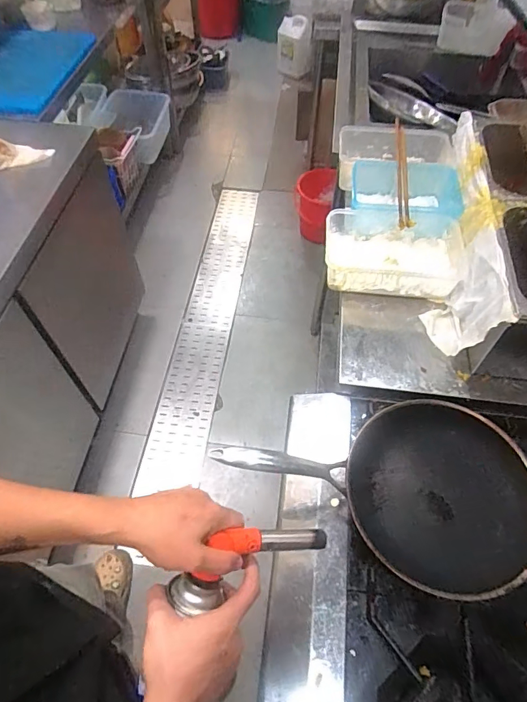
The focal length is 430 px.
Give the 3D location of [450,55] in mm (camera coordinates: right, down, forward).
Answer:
(690, -1092, 1585)

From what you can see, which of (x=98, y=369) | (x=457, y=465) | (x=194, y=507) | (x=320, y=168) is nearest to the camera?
(x=194, y=507)

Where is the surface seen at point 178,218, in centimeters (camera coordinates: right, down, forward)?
(-43.7, -68.1, 220.6)

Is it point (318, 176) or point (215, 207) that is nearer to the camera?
point (318, 176)

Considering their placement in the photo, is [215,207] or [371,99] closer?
[371,99]

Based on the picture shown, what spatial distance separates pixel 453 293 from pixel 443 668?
59.2 cm

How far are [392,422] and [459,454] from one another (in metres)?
0.11

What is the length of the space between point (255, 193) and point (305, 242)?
1.722 feet

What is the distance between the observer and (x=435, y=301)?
82.9 centimetres

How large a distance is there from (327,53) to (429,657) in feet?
7.17

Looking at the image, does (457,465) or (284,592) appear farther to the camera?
(457,465)

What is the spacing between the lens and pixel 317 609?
573 mm

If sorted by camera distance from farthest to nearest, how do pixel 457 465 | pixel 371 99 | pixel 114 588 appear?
pixel 371 99
pixel 114 588
pixel 457 465

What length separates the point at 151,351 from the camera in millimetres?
1730

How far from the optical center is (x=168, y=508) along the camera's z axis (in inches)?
16.47

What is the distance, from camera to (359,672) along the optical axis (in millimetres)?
535

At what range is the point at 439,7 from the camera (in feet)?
5.55

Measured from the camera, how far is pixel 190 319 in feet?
6.08

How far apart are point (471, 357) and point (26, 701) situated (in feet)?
2.43

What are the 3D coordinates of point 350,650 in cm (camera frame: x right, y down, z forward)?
(11.1, 38.1, 54.7)

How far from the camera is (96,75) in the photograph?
7.246ft

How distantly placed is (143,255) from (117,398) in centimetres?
71.8

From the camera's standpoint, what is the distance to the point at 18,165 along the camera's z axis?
43.02 inches
